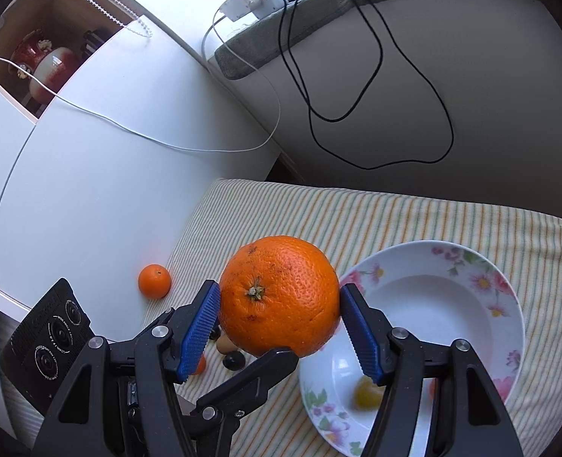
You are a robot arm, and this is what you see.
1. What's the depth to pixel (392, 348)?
6.7 cm
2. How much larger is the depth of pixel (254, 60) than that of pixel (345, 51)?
8.5 cm
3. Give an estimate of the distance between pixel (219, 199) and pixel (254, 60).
26.9 cm
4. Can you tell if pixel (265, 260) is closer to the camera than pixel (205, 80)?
yes
